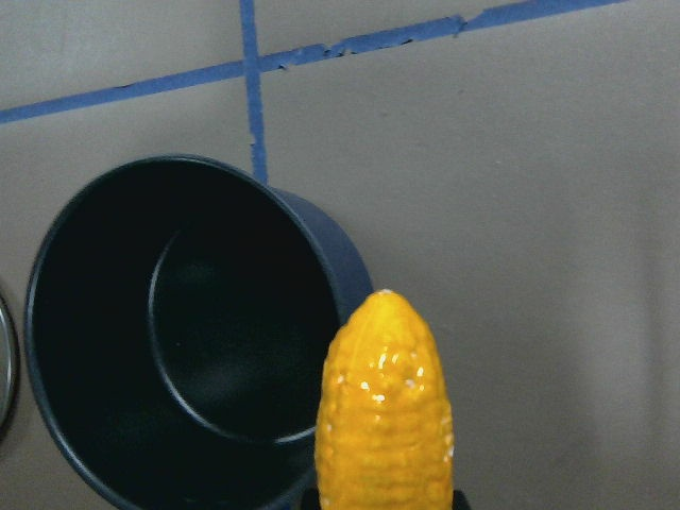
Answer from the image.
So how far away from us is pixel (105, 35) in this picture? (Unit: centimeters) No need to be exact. 34 cm
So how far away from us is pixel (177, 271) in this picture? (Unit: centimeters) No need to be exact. 32 cm
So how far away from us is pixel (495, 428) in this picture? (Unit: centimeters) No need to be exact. 27 cm
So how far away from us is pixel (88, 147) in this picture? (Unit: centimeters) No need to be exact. 35 cm
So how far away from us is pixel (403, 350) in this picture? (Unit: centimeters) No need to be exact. 12 cm
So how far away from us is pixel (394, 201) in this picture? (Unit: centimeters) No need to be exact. 28 cm
